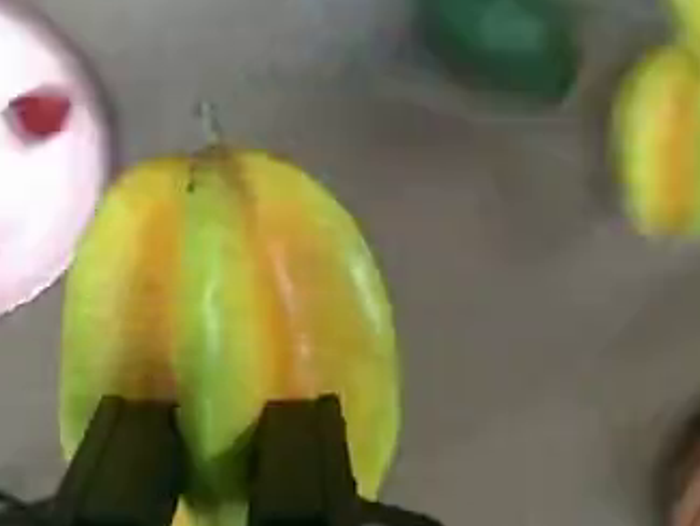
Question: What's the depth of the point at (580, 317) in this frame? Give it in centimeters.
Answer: 56.5 centimeters from the camera.

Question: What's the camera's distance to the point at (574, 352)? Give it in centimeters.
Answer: Roughly 57.4 centimeters.

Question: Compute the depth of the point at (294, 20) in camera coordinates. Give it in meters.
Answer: Maybe 0.474 meters.

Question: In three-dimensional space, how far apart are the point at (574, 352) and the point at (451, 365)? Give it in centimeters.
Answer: Straight line: 8.2 centimeters.

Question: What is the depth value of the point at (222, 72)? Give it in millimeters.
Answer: Somewhere near 481 millimeters.

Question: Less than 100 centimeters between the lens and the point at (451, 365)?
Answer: Yes.

